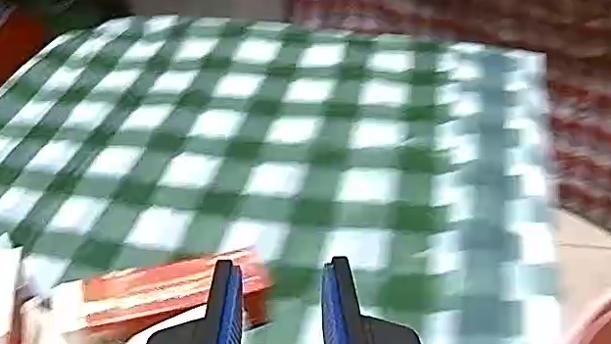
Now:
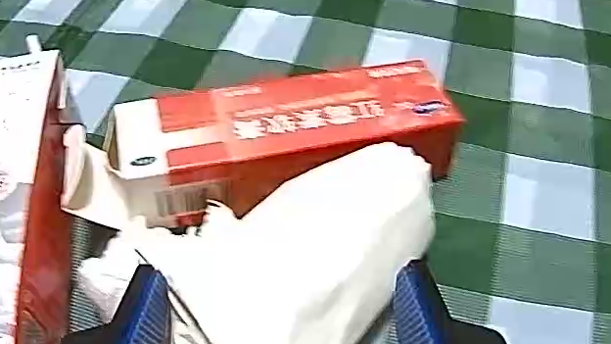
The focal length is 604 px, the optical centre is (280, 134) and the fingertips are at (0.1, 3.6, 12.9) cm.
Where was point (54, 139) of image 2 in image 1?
[18, 308]
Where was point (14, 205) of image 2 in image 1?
out of view
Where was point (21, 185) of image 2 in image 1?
[2, 334]
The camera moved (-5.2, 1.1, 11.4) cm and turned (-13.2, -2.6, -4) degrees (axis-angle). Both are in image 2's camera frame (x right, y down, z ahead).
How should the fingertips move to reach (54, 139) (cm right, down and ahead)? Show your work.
Same point in image 1: (18, 308)
Lens distortion: too large to triangulate
Depth by eye: about 17.9 cm
Right of the camera: about -7.0 cm
Down from the camera: about 0.2 cm
From the fingertips = (right, down, depth) - fingertips = (-7.0, 0.2, 17.9) - (0.1, 3.6, 12.9) = (-7.1, -3.4, 5.0) cm
Between the fingers? no
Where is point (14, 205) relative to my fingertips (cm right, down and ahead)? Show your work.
Same point in image 1: out of view, so can't triangulate
Depth by eye: about 14.9 cm
Right of the camera: about -7.1 cm
Down from the camera: about 1.9 cm
From the fingertips = (right, down, depth) - fingertips = (-7.1, 1.9, 14.9) - (0.1, 3.6, 12.9) = (-7.2, -1.7, 2.0) cm
Between the fingers? no
